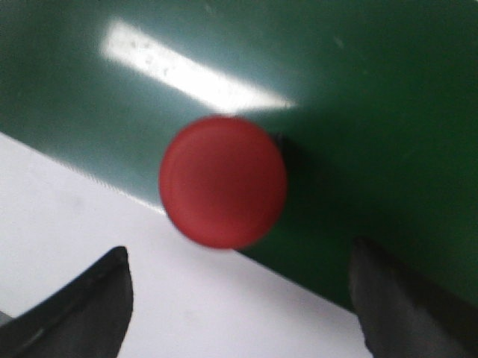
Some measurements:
Measured at the fingertips, my distance to the red button at pixel (222,179) is 4 centimeters.
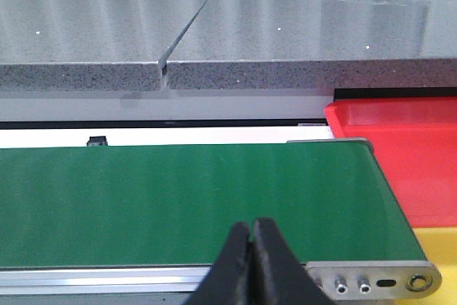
Measured at the fingertips, my distance to the red tray at pixel (447,150) is 45 centimeters.
